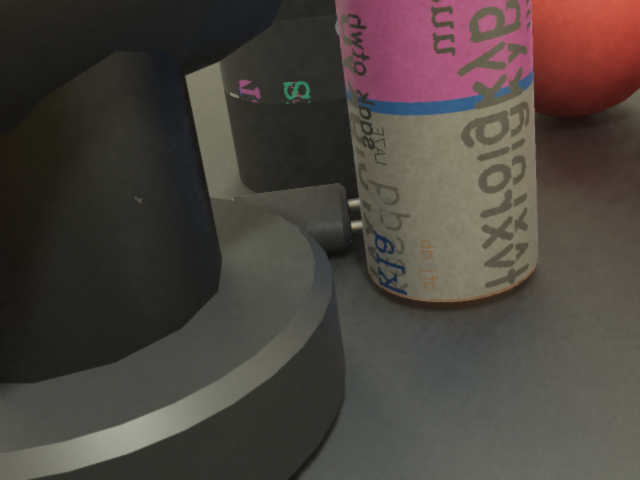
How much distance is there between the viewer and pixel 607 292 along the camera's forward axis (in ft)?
0.84

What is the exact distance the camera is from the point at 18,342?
0.603ft

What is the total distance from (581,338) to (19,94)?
156 millimetres

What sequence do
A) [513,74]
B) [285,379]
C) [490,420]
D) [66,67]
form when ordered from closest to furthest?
[66,67] < [285,379] < [490,420] < [513,74]

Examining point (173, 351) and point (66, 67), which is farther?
point (173, 351)

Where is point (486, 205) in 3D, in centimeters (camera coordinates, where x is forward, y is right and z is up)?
(24.4, 4.6, 0.9)

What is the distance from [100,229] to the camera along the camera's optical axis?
181 millimetres

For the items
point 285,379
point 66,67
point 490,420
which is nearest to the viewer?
point 66,67

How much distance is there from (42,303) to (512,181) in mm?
131

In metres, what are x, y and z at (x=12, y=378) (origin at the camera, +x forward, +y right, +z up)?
(0.189, -0.065, -0.029)

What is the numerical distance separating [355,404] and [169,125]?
85 mm

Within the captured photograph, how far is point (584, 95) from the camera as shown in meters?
0.36

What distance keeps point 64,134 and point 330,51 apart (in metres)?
0.17

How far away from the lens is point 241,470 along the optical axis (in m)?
0.18

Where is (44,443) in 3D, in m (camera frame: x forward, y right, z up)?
(0.168, -0.052, -0.039)

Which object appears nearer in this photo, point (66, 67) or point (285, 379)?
point (66, 67)

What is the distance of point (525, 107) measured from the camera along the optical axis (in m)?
0.24

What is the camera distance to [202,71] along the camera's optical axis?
21.94 inches

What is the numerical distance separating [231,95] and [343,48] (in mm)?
114

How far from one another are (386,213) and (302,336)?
0.07 m

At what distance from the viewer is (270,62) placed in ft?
1.07

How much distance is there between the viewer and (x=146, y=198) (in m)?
0.19
